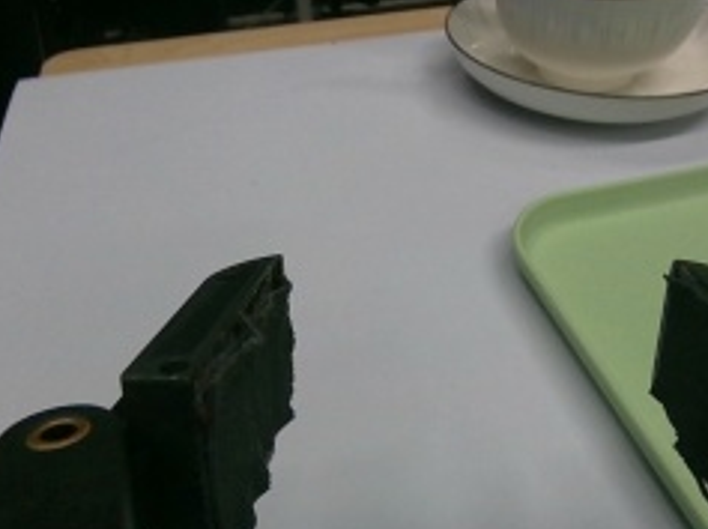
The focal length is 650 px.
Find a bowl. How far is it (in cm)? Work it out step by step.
Position in the image: (592, 34)
Edges: (500, 11), (703, 11)
Span in the image = 703 - 500 = 203 px
True span: about 10.3 cm
Distance from the camera = focal length * true span / span in the image = 650 * 10.3 / 203 = 33.0 cm
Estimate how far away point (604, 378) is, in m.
0.208
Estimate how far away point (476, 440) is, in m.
0.207
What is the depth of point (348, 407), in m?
0.216
